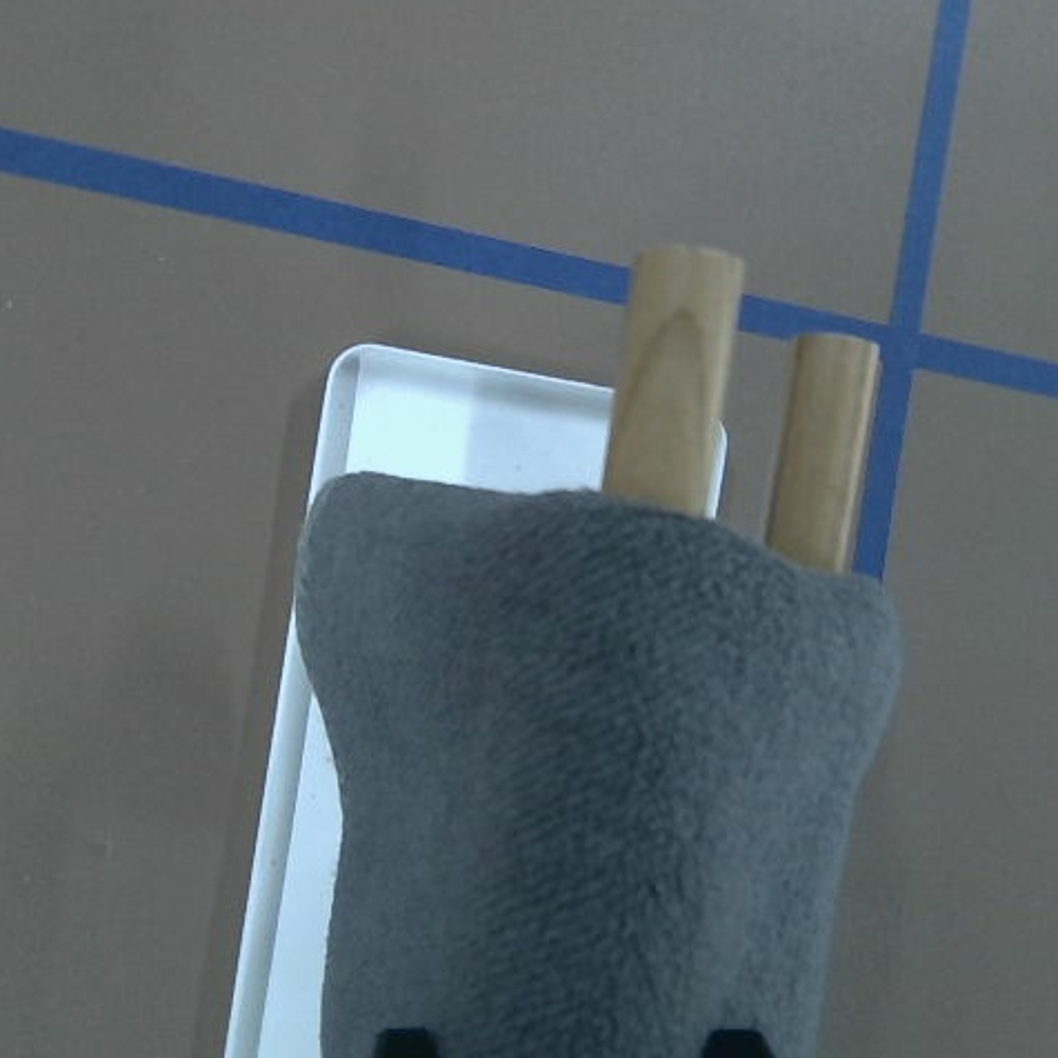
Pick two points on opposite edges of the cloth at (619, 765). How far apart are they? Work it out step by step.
Real size ~ 7.6 cm
Endpoints: (336, 765), (867, 765)
Apparent size = 867 - 336 = 531 px
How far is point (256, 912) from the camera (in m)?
0.256
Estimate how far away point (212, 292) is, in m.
0.250
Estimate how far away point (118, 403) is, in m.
0.246
